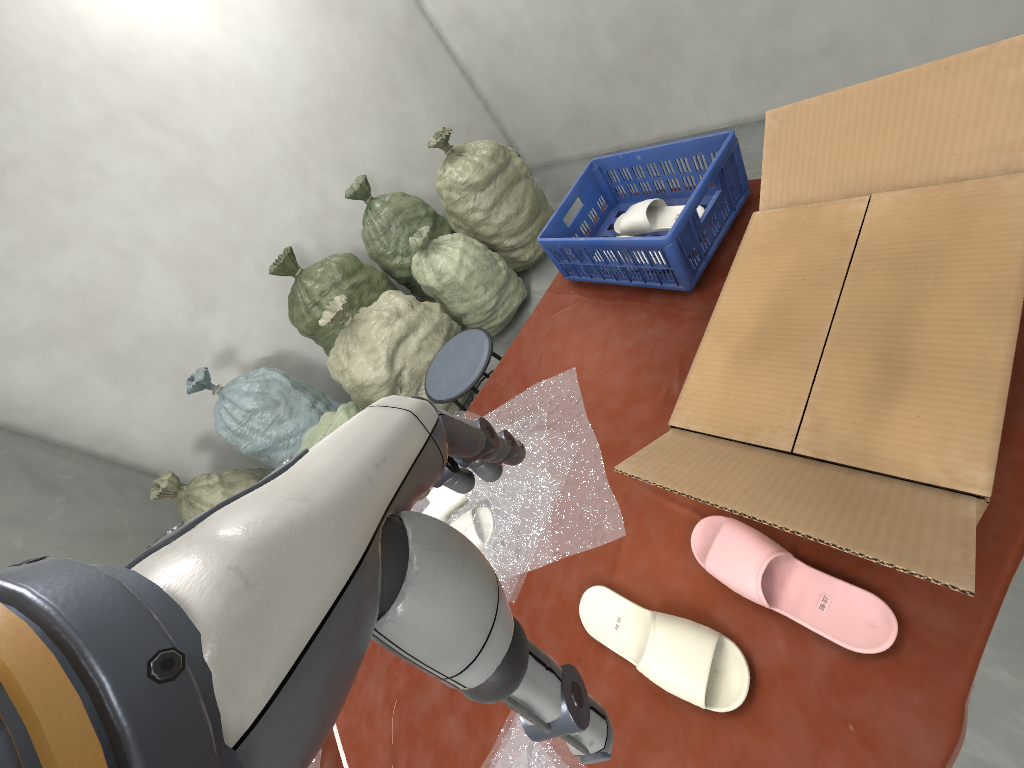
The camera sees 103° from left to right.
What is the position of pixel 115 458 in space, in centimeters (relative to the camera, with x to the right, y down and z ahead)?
(-212.8, 40.0, 218.8)

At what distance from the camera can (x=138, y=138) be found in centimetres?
193.7

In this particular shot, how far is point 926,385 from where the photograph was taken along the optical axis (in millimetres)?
393

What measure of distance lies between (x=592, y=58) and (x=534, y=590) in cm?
259.9

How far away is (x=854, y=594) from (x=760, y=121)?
2.26 meters

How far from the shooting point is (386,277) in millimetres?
2450

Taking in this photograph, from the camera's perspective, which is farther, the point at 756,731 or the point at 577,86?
the point at 577,86

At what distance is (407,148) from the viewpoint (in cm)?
268.8

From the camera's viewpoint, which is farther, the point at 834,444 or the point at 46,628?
the point at 834,444

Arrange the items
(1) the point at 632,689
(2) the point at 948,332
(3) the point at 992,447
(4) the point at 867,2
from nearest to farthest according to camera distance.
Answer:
(3) the point at 992,447 → (2) the point at 948,332 → (1) the point at 632,689 → (4) the point at 867,2

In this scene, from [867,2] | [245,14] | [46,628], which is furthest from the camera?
[245,14]

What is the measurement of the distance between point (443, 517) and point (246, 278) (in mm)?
2133

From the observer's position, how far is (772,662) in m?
0.53

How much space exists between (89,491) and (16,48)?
187.3 cm

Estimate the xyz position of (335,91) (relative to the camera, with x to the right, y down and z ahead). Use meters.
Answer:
(-1.024, -1.697, 2.365)

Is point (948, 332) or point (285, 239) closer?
point (948, 332)

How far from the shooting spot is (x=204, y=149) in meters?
2.09

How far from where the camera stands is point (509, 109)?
285.3cm

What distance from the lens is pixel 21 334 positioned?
73.68 inches

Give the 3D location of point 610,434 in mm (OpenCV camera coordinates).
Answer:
(206, 105, 852)

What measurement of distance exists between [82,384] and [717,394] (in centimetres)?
284.6

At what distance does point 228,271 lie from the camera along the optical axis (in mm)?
2277

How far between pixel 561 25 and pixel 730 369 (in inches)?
96.86
